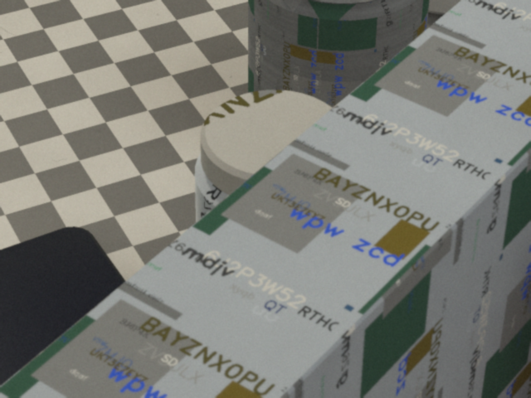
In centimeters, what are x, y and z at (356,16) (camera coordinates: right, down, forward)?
(4.1, -8.2, 71.1)

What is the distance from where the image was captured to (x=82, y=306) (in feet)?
2.241

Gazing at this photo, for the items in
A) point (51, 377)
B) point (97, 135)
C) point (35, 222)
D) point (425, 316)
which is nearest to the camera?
point (51, 377)

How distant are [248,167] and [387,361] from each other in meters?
0.192

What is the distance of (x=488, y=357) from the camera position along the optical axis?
0.495m

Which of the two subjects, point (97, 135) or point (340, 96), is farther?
point (97, 135)

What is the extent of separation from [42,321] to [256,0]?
7.12 inches

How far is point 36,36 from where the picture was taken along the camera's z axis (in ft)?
2.798

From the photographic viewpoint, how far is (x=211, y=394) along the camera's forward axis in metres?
0.378

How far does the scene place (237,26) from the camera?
86.1cm

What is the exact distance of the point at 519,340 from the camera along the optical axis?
1.690 feet

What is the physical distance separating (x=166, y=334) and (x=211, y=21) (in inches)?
19.29

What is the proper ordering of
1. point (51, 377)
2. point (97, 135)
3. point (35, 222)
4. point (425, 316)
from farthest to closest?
point (97, 135), point (35, 222), point (425, 316), point (51, 377)

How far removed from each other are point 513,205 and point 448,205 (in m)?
0.033

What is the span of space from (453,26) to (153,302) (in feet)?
0.501

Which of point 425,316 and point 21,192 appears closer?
point 425,316

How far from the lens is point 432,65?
481 millimetres

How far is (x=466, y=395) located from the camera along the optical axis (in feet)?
1.617

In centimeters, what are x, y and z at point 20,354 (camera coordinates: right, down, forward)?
(-10.3, 6.5, 66.1)

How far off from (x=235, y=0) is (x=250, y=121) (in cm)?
26.9

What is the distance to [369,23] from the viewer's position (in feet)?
2.343

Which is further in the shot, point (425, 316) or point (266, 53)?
point (266, 53)

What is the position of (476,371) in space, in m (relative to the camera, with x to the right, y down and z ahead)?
(0.066, 0.054, 0.491)
